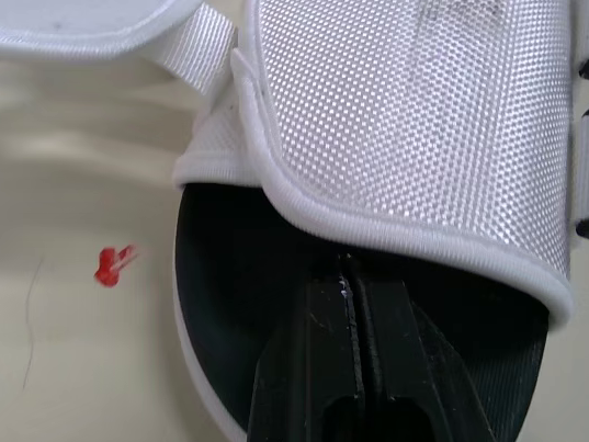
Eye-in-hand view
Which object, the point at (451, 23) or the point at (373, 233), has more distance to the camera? point at (451, 23)
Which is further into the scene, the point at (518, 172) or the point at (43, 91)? point at (43, 91)
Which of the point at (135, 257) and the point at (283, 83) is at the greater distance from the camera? point at (135, 257)
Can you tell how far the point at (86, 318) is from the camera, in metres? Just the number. 0.110
